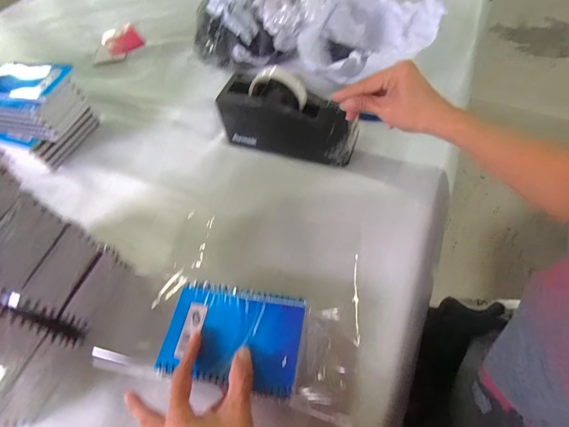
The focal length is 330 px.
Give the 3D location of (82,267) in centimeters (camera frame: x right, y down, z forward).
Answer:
(-22.4, 6.0, 36.3)

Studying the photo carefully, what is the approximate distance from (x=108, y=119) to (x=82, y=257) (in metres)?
0.343

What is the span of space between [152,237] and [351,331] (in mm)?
292

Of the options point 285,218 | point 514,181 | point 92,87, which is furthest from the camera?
point 92,87

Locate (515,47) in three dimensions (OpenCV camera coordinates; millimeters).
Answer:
(1275, -915, 1771)

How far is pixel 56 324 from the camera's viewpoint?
1.128ft

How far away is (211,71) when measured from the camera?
0.631 meters

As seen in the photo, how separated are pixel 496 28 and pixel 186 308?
2.373 meters

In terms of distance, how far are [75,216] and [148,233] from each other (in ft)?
0.393

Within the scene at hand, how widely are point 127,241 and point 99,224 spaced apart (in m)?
0.059

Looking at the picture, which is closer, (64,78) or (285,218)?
(285,218)

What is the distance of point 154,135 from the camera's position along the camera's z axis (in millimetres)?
577

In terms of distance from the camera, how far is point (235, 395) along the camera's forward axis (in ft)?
0.879

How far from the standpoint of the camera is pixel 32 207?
30.8 cm

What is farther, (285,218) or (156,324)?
(285,218)

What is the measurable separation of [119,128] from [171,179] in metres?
0.177

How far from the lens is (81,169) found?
0.538 m

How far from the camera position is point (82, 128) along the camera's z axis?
59.2 cm

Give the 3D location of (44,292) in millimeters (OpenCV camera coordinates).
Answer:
(-239, 79, 327)

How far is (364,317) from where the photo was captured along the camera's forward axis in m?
0.373

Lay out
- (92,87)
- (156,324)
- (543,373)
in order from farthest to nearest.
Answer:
(92,87), (156,324), (543,373)

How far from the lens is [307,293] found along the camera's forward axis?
1.252 feet

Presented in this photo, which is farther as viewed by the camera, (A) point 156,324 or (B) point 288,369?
(A) point 156,324
